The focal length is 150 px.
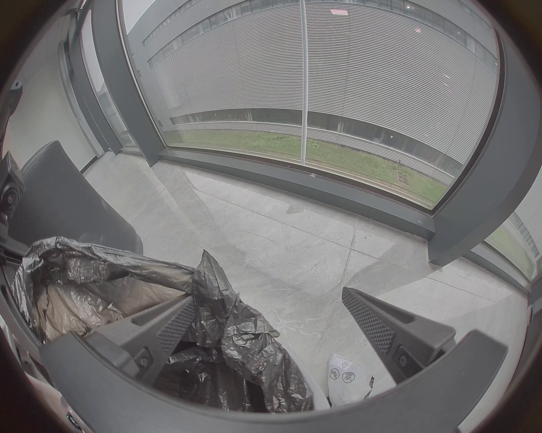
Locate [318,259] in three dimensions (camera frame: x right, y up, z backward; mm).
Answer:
(127, -114, -364)

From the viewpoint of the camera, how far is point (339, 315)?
0.273 m

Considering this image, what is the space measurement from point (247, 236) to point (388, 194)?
1.560 feet

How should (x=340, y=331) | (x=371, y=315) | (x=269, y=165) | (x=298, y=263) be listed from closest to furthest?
1. (x=371, y=315)
2. (x=340, y=331)
3. (x=298, y=263)
4. (x=269, y=165)

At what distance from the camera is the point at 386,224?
38.4 cm

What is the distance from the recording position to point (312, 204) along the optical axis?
1.514 ft

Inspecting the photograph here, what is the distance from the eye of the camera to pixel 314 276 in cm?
34.1

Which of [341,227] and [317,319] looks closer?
[317,319]

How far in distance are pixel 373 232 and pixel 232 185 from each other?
517 mm

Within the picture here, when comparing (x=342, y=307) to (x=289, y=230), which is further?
(x=289, y=230)

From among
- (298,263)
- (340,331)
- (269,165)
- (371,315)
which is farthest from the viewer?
(269,165)

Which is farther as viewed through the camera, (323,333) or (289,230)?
(289,230)

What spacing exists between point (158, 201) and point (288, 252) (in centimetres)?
58.0

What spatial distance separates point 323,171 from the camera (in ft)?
1.528

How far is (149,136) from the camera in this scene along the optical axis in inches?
24.93

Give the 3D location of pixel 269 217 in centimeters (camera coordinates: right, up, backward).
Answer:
(-0.2, -0.4, -45.1)

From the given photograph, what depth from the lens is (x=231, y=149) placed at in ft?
1.941

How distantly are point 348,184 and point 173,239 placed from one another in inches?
23.81

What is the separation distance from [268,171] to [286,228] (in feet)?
0.715

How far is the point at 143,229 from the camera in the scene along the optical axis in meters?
0.454

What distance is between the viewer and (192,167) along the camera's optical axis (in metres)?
0.652

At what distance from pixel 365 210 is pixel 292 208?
23.1 cm

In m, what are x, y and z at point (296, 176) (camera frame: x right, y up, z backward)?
(0.087, 0.136, -0.478)
